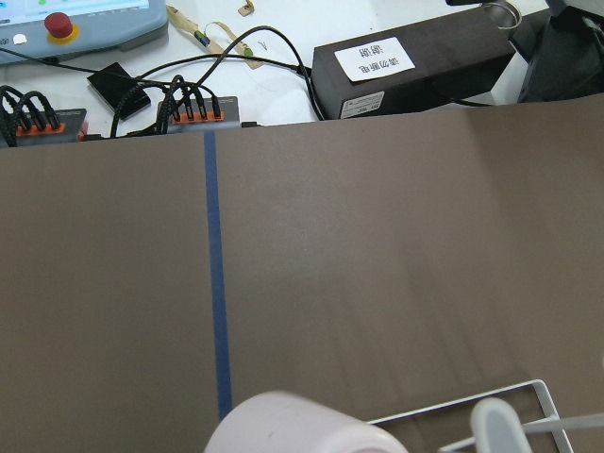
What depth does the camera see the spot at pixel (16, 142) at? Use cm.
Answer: The camera is 41 cm from the spot at pixel (16, 142).
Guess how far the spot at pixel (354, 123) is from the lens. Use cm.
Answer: Close to 41 cm.
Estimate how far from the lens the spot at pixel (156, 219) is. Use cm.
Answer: I'd estimate 36 cm.
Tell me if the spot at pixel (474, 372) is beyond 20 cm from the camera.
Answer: Yes
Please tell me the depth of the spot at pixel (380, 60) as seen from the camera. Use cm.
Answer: Maybe 49 cm.
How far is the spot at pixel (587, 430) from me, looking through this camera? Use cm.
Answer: Estimated at 31 cm.
